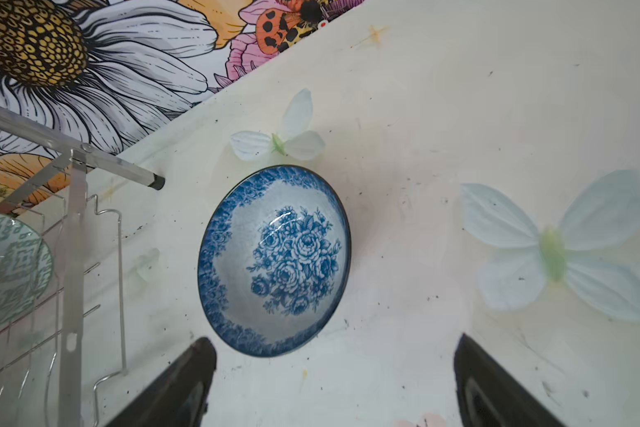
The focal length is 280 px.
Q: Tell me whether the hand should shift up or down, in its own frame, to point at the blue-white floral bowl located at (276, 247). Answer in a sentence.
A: The gripper should go down.
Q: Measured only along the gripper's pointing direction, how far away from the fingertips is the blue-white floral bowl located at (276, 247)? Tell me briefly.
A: Roughly 131mm.
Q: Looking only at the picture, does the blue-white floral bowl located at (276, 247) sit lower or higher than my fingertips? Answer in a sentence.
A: The blue-white floral bowl located at (276, 247) is higher in the picture.
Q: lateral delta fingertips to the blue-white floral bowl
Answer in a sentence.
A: It's 46mm to the left.
